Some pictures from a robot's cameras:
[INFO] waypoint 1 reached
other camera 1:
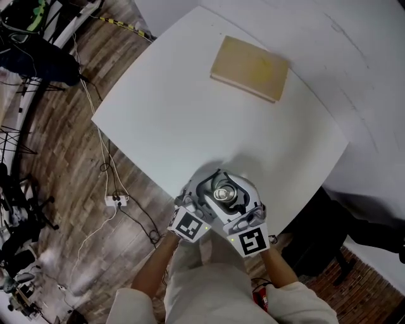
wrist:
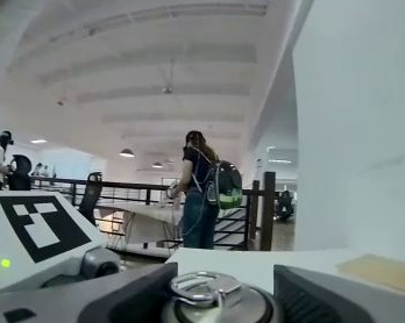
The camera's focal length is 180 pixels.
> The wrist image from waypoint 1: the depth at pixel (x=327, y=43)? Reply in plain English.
The range from the camera to pixel (x=327, y=43) is 688 mm.
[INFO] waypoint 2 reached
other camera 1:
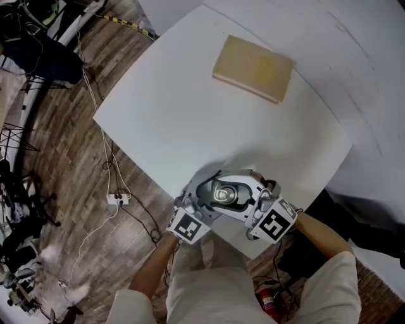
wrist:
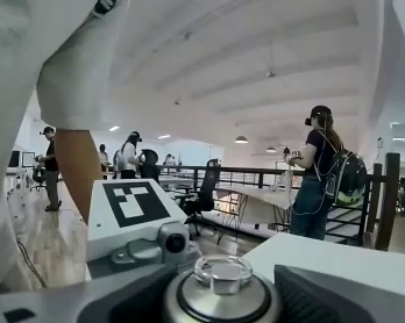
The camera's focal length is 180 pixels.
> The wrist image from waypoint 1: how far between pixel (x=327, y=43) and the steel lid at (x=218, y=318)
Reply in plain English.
In the real scene, pixel (x=327, y=43) and the steel lid at (x=218, y=318) are separated by 1112 mm, point to point.
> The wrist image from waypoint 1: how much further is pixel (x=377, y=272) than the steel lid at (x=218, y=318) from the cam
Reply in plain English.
Compared with the steel lid at (x=218, y=318), pixel (x=377, y=272) is farther from the lens by 129 mm.
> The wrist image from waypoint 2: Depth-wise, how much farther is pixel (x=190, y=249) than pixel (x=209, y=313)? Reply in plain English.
Pixel (x=190, y=249) is more remote from the camera than pixel (x=209, y=313) by 84 mm.
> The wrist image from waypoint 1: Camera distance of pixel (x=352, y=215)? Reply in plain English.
Measured from the camera, pixel (x=352, y=215) is 485 mm away.
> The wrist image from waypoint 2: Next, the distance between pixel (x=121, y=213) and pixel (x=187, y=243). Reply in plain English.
Measured in 3D, the distance from pixel (x=121, y=213) to pixel (x=187, y=243) is 61 mm.
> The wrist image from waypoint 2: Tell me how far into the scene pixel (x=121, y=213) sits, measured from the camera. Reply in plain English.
The camera sees pixel (x=121, y=213) at a depth of 134 mm.
